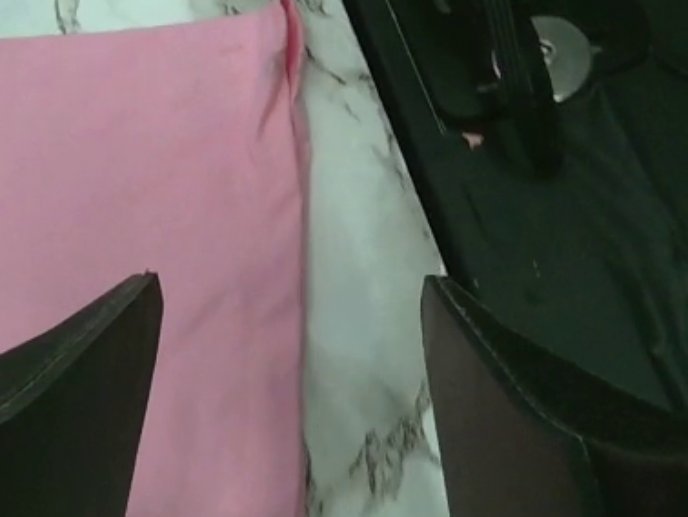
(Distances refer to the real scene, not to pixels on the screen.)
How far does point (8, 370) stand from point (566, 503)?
0.231 feet

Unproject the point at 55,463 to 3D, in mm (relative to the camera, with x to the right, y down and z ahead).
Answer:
(-36, 26, 90)

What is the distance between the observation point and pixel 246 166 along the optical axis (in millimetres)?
228

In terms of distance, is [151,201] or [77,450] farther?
[151,201]

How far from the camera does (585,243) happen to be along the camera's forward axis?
0.211 meters

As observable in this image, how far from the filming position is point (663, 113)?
21.5 centimetres

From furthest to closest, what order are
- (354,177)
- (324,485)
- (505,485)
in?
(354,177)
(324,485)
(505,485)

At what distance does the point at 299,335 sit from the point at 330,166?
54mm

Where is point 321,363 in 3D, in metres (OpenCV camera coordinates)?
(-0.007, 0.030, 0.211)

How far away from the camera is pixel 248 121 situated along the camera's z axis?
0.758 feet

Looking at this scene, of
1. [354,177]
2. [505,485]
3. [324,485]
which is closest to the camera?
[505,485]

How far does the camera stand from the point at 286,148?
8.95 inches

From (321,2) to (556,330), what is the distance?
0.434ft

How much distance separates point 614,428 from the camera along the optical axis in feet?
0.248

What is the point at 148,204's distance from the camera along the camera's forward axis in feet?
0.747

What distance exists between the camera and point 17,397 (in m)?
0.085

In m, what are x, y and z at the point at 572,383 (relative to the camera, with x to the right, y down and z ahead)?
(0.029, 0.016, 0.092)

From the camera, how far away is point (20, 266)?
0.227m

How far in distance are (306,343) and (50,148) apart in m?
0.111

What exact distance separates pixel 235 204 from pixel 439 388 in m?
0.113

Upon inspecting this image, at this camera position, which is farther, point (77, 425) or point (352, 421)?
point (352, 421)

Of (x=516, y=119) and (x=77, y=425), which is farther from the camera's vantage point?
(x=516, y=119)

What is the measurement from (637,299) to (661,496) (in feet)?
0.555
